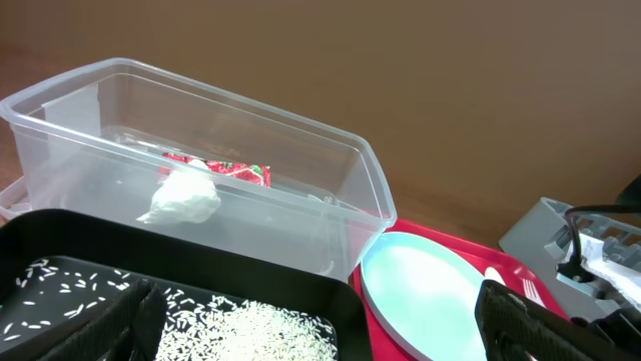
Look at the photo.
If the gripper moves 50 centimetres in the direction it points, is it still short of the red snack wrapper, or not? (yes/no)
No.
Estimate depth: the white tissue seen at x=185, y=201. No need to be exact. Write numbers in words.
Twenty-six centimetres.
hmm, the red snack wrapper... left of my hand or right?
Left.
